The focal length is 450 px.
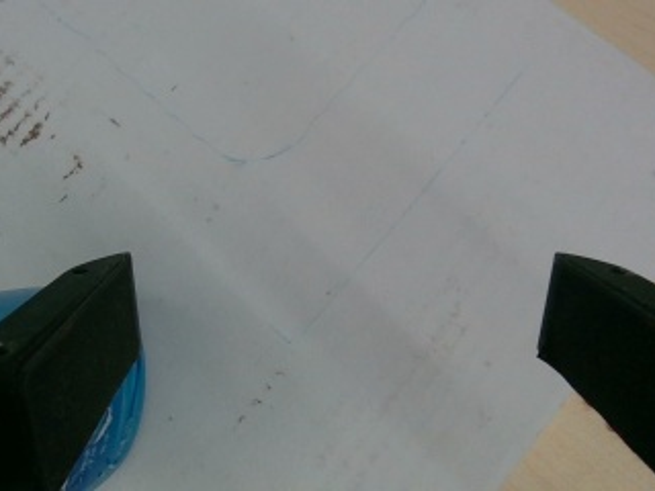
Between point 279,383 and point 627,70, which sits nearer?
point 279,383

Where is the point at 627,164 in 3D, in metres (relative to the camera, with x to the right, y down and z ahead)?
(0.164, -0.044, 0.254)

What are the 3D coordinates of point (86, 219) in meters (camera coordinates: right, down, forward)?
(-0.134, -0.014, 0.238)

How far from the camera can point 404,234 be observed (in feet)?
0.799

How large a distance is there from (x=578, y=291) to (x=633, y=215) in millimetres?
200

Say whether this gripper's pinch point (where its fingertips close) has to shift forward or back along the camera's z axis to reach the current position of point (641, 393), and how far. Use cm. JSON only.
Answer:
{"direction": "back", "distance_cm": 3.7}

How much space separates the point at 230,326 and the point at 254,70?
5.80 inches

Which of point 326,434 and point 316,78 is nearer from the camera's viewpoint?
point 326,434

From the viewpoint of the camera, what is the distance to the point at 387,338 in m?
0.233

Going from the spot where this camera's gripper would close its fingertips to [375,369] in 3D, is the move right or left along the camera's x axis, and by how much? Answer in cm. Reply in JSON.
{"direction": "right", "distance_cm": 2.3}

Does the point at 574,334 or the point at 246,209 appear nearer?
the point at 574,334

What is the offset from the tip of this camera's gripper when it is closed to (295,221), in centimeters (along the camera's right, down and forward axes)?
(-1.9, -1.9, 13.0)

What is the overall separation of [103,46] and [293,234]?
163 millimetres

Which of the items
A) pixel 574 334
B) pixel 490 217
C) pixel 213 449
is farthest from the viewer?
pixel 490 217

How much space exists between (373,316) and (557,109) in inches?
6.20

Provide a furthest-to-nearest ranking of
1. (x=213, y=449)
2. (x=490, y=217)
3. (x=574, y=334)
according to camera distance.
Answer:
(x=490, y=217)
(x=213, y=449)
(x=574, y=334)

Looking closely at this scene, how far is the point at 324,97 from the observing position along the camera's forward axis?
0.256 meters

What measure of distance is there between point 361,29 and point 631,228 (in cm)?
18.6

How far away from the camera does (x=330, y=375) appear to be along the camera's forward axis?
229 millimetres

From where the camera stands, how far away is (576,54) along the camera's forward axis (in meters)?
0.266

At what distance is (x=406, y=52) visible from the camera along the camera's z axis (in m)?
0.263

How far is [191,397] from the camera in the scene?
8.84 inches

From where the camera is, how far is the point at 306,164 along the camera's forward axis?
248 mm

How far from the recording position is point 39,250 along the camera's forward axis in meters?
0.235

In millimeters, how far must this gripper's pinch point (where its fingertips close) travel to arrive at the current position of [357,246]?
130

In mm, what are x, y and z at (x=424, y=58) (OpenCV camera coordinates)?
(56, -109, 262)

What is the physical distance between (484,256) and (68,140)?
241mm
